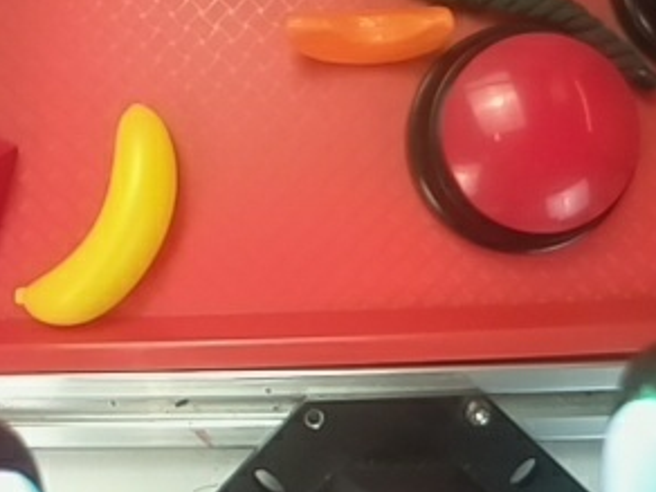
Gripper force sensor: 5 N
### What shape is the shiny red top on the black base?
A rounded dome

### At what distance from the camera does the spot at pixel (158, 151) appear?
Depth: 0.282 m.

### What is the depth value of the banana at (106, 216)?
Roughly 0.278 m.

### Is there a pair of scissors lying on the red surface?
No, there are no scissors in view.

### Tell me the distance from the viewpoint to the spot at pixel (88, 214).
0.291 m, roughly.

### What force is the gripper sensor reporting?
5 N

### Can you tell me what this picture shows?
A red tray holds a toy banana, an orange object and a big red dome on a black base, with a metal rail and a black bracket along the bottom of the view.

